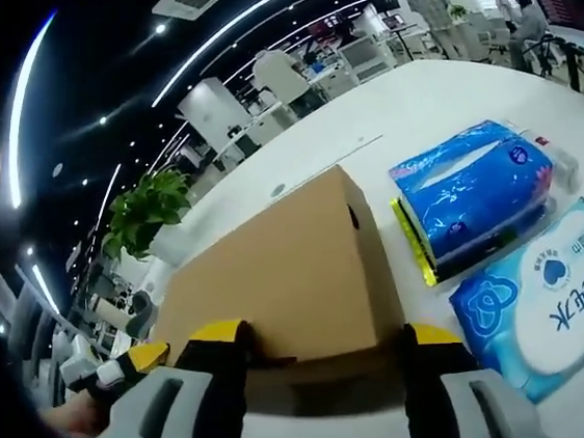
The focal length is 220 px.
- Estimate the real-world distance between the blue tissue pack @ (474, 196) and the surface at (378, 405). Measure in centimetres. A rough figure will do. Tell me briefly.
- It comes to 16 cm.
- How much distance lies between the surface at (292, 118) and the surface at (447, 110), point to point in centimetres? A rough figure will do. Tell me briefly.
- 329 cm
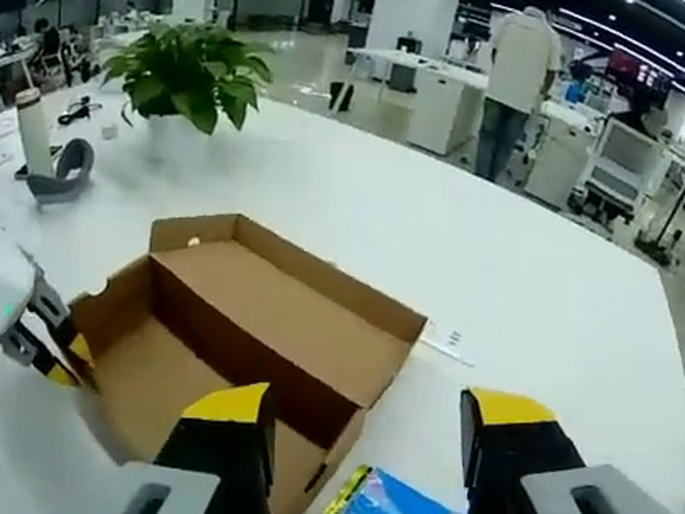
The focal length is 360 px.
- Estimate the real-world distance between the potted plant @ (189, 73) and the surface at (625, 246). Measure in centimetres. A rough figure will do. Tell me briefly.
- It comes to 331 cm.
- How much distance lies between the surface at (397, 380) and the surface at (593, 295), point to point in centimetres? A rough figure will do. Tell me briefly.
- 47 cm
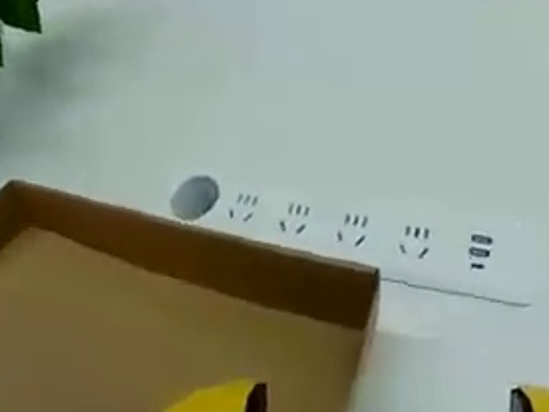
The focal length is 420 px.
- Estimate the real-world distance between the box @ (116, 355) and the table @ (544, 92). Measure in centimetres. A rough figure will do. Tell me briefly.
- It comes to 38 cm.
- How much distance lies between the white power strip @ (363, 245) and the surface at (92, 112), point to point in centimetres? A rough figure will do. Tell me briefly.
- 36 cm
